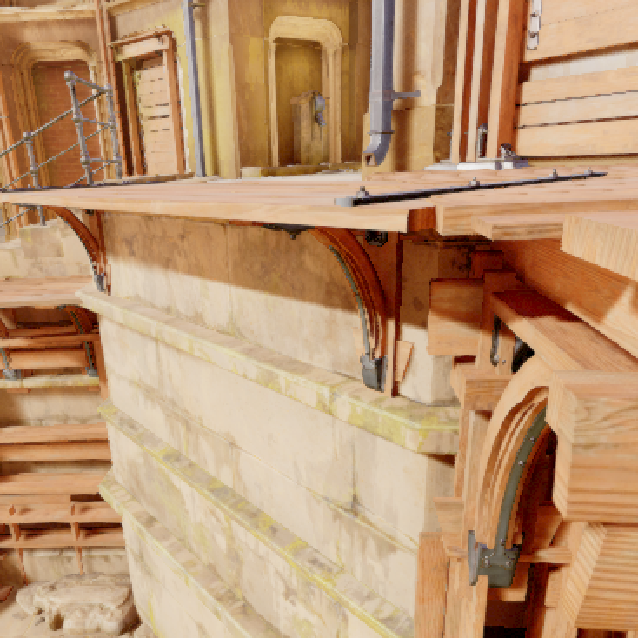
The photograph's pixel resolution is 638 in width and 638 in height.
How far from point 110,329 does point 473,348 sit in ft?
13.3

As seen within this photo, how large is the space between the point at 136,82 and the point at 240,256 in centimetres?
915

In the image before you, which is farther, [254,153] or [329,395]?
[254,153]

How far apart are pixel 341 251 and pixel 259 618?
122 inches

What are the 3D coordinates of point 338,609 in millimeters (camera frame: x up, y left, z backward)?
(-1769, -106, -3275)

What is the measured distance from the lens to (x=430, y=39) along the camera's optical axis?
4381 mm

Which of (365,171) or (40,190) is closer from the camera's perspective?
(40,190)

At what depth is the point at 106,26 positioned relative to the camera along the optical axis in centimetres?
1055

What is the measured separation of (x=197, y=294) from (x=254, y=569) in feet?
6.75

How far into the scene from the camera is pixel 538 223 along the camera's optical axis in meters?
1.14

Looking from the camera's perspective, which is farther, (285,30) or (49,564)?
(285,30)

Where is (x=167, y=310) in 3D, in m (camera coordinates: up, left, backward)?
(0.06, 1.20, -4.28)

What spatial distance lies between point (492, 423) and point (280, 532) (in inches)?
81.8

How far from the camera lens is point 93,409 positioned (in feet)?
22.2

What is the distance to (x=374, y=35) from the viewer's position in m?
4.36

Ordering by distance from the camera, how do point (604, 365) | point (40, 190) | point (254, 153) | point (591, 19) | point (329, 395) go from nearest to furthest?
point (604, 365)
point (329, 395)
point (591, 19)
point (40, 190)
point (254, 153)

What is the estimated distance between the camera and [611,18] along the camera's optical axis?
12.3ft

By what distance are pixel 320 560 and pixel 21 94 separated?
36.9ft

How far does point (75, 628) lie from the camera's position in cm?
614

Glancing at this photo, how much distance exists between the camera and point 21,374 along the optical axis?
650cm

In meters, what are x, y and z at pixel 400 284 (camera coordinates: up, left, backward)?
(0.14, -0.35, -2.56)

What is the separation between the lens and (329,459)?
10.4 ft

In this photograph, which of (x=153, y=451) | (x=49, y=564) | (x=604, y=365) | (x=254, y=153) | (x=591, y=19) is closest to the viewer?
(x=604, y=365)
